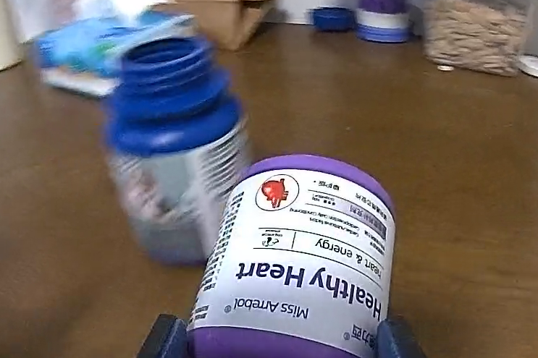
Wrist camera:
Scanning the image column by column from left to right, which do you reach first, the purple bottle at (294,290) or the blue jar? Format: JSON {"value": "the blue jar"}
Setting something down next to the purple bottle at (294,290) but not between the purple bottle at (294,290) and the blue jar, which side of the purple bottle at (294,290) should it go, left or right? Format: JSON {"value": "right"}
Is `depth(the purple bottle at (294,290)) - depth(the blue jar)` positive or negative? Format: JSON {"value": "negative"}
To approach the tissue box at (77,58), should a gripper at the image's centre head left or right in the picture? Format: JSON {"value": "left"}
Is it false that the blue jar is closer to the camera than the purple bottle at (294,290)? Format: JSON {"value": "yes"}
